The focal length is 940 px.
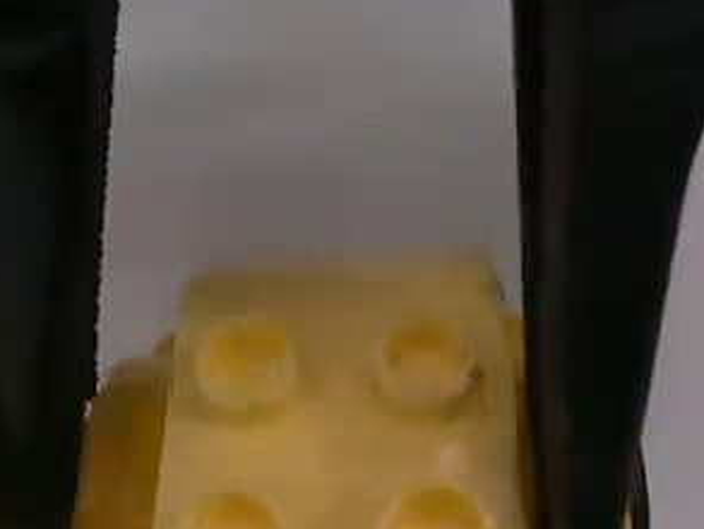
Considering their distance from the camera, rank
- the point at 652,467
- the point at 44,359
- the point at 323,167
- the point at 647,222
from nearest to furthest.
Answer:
the point at 647,222 → the point at 44,359 → the point at 652,467 → the point at 323,167

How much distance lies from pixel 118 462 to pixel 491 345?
0.037 meters

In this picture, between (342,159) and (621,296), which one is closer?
(621,296)

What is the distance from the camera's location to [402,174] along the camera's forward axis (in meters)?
0.160

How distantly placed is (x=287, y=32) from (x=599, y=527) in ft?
0.438

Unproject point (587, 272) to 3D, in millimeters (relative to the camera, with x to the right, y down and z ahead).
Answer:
(17, 1, 68)

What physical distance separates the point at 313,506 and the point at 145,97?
11.8 cm

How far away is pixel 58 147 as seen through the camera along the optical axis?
0.097 meters

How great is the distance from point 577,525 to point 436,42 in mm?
123

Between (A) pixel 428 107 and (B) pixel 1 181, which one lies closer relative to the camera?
(B) pixel 1 181

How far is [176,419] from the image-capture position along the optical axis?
83mm

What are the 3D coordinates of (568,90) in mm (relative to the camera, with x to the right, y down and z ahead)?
(14, -12, 64)

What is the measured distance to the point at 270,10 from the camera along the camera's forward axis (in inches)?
7.47

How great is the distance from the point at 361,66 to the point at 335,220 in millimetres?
38

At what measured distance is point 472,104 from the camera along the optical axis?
6.65 inches

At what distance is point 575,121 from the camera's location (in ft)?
0.211

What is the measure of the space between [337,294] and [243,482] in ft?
0.067

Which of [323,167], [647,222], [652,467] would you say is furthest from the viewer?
[323,167]

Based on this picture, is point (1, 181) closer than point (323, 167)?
Yes

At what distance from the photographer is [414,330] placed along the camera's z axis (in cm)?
8.5

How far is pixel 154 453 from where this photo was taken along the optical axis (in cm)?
8.9

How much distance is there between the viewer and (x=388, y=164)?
0.161 meters

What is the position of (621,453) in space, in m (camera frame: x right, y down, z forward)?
(0.021, 0.015, 0.072)
